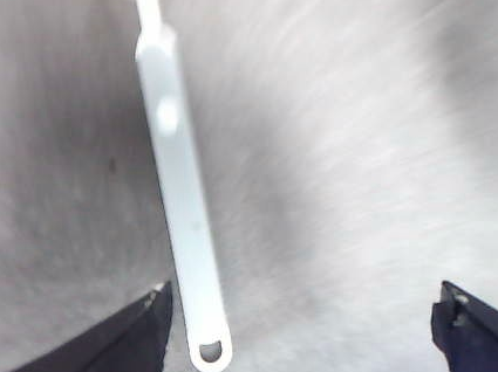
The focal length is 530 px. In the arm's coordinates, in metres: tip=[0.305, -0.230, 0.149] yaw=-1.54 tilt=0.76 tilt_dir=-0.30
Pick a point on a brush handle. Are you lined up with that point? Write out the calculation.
Brush handle: pixel (182, 187)
Spot straight below the gripper: (220, 345)
Gap right in the picture ≈ -0.025 m
Gap up in the picture ≈ 0.077 m
Picture right, in the arm's axes = (cos(yaw), sin(yaw)) = (cos(-1.54), sin(-1.54)) = (0.031, -1.000)
Picture up, in the arm's axes = (-sin(yaw), cos(yaw)) = (1.000, 0.031)
Move = gap right * picture right + gap up * picture up = -0.025 * (0.031, -1.000) + 0.077 * (1.000, 0.031) = (0.076, 0.027) m
New position = tip + move = (0.305, -0.230) + (0.076, 0.027) = (0.381, -0.203) m
Length of the move = sqrt(0.076^2 + 0.027^2) = 0.081 m
Lined up (within 0.02 m)? 0.081 >= 0.02, so no
